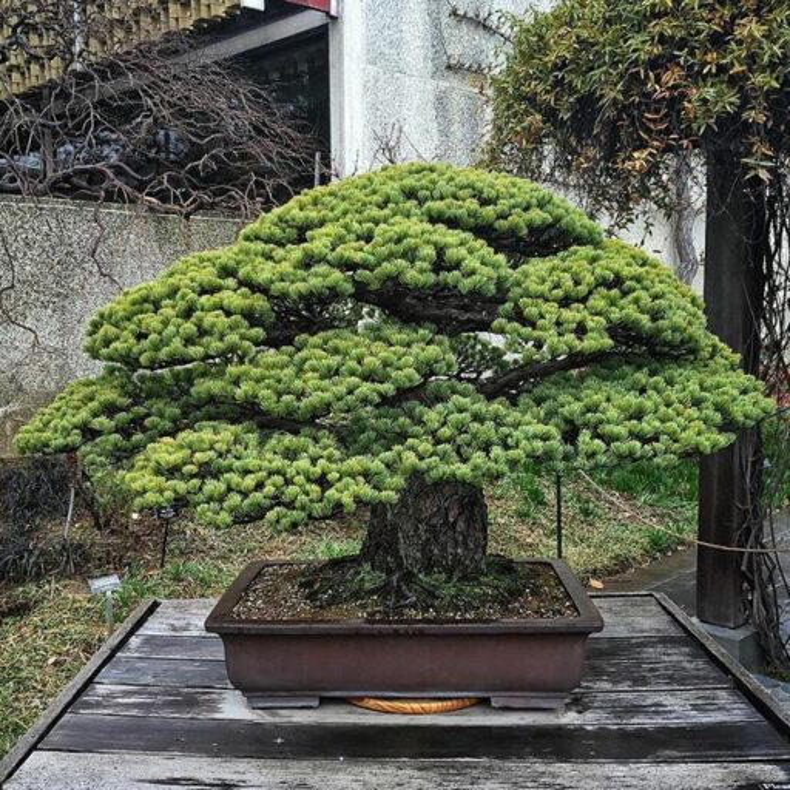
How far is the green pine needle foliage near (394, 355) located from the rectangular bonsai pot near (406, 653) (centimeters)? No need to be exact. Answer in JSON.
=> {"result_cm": 56}
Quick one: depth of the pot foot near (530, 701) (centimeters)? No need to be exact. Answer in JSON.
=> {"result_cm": 238}
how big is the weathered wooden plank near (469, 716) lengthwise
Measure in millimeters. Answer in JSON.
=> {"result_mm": 1331}
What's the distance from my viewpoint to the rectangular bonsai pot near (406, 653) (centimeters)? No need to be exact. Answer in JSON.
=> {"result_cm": 234}
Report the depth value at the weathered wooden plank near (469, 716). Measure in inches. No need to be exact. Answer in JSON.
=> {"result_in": 93}
